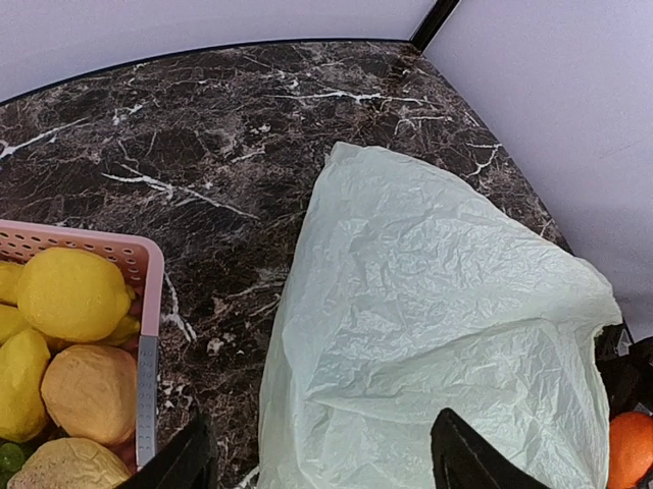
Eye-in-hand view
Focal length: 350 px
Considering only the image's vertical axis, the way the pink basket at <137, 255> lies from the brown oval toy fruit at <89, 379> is up.
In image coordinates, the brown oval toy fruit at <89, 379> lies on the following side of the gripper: left.
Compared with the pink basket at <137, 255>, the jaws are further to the right in the image.
